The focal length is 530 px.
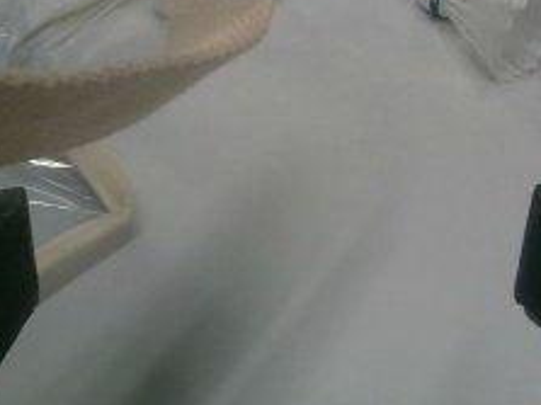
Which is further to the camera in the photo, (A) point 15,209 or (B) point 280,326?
(B) point 280,326

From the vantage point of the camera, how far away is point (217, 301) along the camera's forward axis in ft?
0.559

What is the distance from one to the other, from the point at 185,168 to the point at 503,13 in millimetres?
193

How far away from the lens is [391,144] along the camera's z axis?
24.5 centimetres

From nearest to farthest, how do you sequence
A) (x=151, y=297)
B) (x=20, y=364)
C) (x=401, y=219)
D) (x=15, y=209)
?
1. (x=15, y=209)
2. (x=20, y=364)
3. (x=151, y=297)
4. (x=401, y=219)

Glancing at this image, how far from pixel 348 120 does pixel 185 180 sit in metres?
0.089

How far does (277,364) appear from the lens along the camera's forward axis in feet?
0.541

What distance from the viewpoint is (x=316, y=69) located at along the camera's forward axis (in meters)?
0.263

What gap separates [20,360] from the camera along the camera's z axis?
0.461 ft

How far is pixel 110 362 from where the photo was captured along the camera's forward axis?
5.84 inches

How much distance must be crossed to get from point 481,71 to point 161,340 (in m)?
0.244

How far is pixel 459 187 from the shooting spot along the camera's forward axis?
242 mm

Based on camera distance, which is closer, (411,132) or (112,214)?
(112,214)

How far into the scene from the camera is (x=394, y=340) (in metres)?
0.184

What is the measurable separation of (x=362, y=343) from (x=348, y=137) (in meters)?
0.096

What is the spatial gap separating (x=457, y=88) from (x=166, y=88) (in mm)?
246

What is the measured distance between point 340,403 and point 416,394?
2.7 cm

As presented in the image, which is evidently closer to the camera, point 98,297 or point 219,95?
point 98,297

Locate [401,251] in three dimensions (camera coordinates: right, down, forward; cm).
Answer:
(5.0, 1.8, 20.8)

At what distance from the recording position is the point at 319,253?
7.67 inches

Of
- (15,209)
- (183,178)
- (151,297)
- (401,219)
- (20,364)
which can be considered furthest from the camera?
(401,219)

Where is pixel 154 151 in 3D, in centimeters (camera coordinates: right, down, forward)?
(-4.5, -2.0, 19.9)

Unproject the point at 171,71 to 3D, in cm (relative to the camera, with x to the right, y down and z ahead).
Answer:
(-1.3, -1.8, 6.9)
